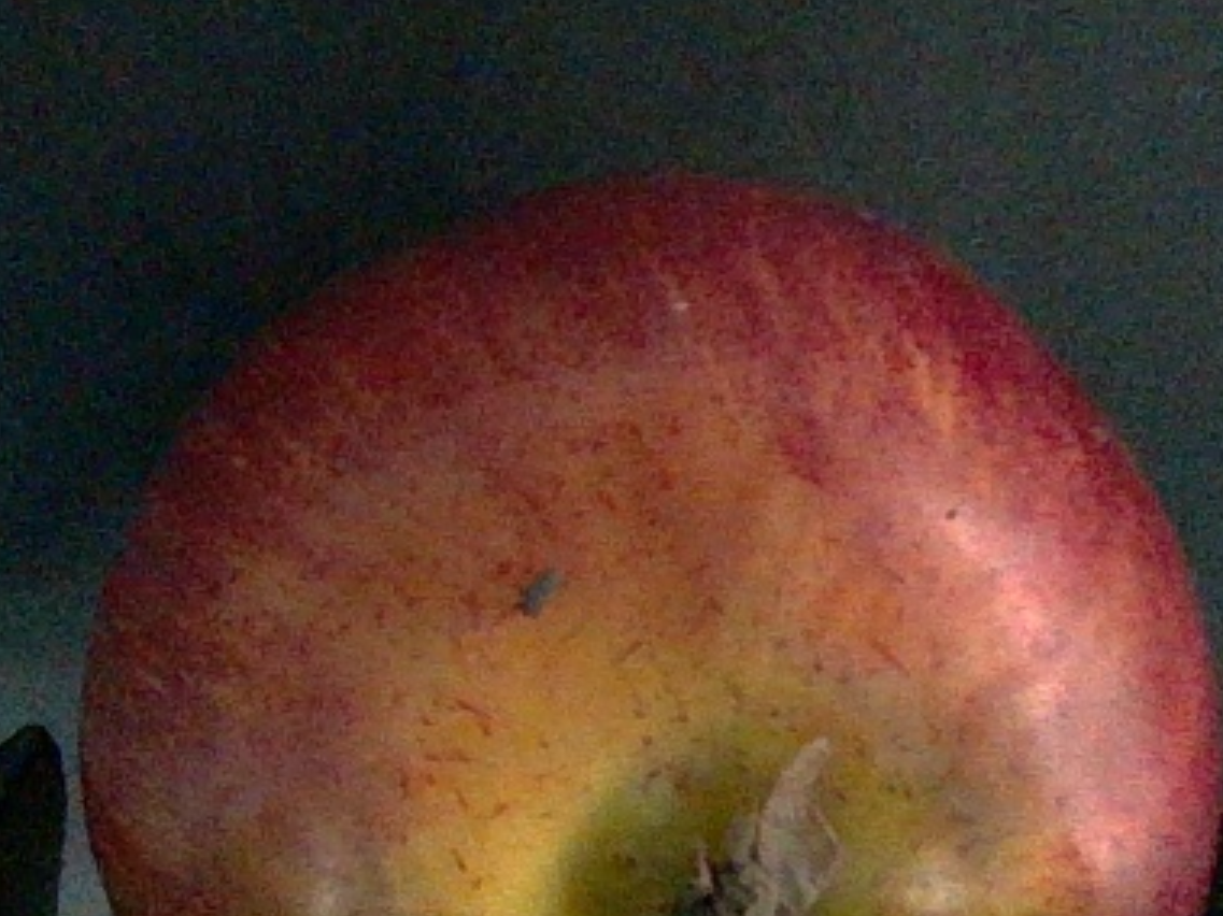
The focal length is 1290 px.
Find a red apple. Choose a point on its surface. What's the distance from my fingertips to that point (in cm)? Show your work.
Where the fingertips would meet: at (586, 784), depth ≈ 10.0 cm
Red apple: at (646, 678), depth ≈ 6.5 cm
Ahead = object depth - fingertip depth = 6.5 - 10.0 = -3.5 cm
Right of the fingertips ≈ 0.0 cm
Down from the fingertips ≈ -1.3 cm
Total distance = √(ahead² + right² + down²) = √((-3.5)² + 0.0² + (-1.3)²) = 3.7 cm
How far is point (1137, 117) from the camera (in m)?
0.118
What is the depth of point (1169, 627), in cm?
7.1
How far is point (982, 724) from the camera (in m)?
0.065
